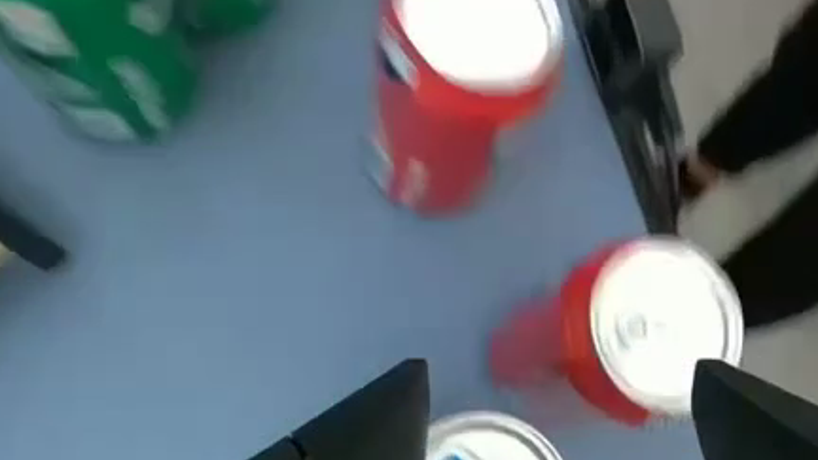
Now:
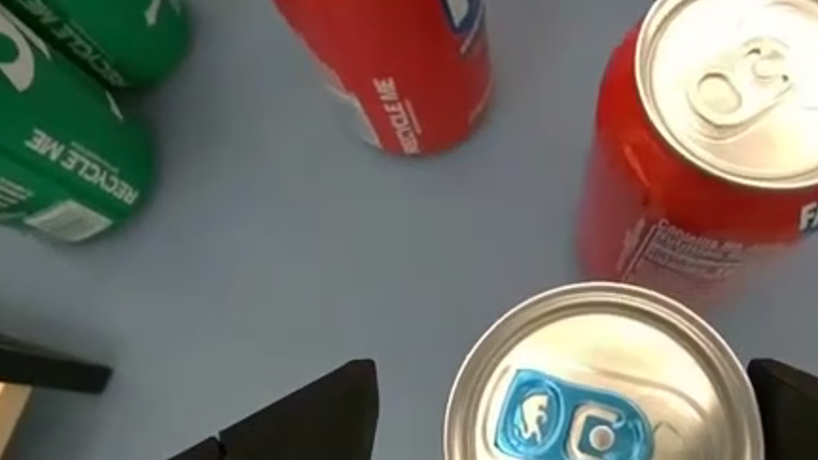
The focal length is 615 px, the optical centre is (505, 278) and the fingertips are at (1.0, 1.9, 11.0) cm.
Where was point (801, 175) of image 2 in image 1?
[654, 399]
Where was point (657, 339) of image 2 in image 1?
out of view
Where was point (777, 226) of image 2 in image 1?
[627, 417]
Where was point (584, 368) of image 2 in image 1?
out of view
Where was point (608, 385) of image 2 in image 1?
out of view
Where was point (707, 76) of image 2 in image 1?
[633, 311]
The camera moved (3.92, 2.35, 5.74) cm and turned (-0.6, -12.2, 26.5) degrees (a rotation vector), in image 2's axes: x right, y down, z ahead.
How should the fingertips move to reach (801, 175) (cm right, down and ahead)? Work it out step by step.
In image 1: (654, 399)
Lens distortion: small
Corrected for the turn = (654, 399) rotated by (0.6, 12.2, -26.5) degrees = (839, 285)
Shift in y = 285 − 175 = 110 px
Pixels from centre = 285 − 278 = 7 px
Depth = (focal length × move down − pixels from centre × move ahead) / shift = (615 × 2.35 − 7 × 5.74) / 110 = (1445.25 − 40.18) / 110 = 1405.07 / 110 = 12.8 cm
Right of the camera = (x − centre x) × depth / focal length = (801 − 505) × 12.8 / 615 = 6.2 cm
Down from the camera = (y − centre y) × depth / focal length = (175 − 278) × 12.8 / 615 = -2.1 cm
From the fingertips = (right, down, depth) − fingertips = (6.2, -2.1, 12.8) − (1.0, 1.9, 11.0) = (5.2, -4.0, 1.8) cm
If I closed now, would that point be between the fingertips? no
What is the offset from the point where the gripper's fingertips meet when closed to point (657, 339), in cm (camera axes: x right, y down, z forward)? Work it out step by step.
In image 1: out of view, so can't triangulate
Estimated depth ≈ 10.6 cm
Right of the camera = (x − centre x) × depth / focal length = (657 − 505) × 10.6 / 615 = 2.6 cm
Down from the camera = (y − centre y) × depth / focal length = (339 − 278) × 10.6 / 615 = 1.1 cm
From the fingertips = (right, down, depth) − fingertips = (2.6, 1.1, 10.6) − (1.0, 1.9, 11.0) = (1.6, -0.8, -0.4) cm
If I closed now, would that point be between the fingertips? yes
